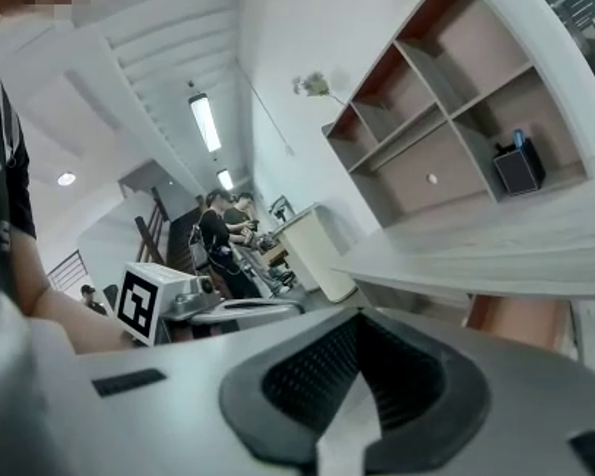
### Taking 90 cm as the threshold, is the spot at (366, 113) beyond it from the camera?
No.

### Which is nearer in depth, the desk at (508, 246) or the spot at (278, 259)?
desk at (508, 246)

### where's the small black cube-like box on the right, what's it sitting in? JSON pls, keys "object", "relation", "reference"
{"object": "black box", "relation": "in", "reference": "open shelf compartment"}

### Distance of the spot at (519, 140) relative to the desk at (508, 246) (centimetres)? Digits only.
18.8

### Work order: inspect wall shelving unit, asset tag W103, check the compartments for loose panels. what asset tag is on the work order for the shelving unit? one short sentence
The asset tag is W103.

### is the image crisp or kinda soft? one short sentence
The image is fairly soft, with fine detail smeared, especially on the people in the background.

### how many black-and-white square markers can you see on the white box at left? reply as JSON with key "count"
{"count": 1}

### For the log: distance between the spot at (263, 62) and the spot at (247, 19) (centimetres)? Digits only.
27.6

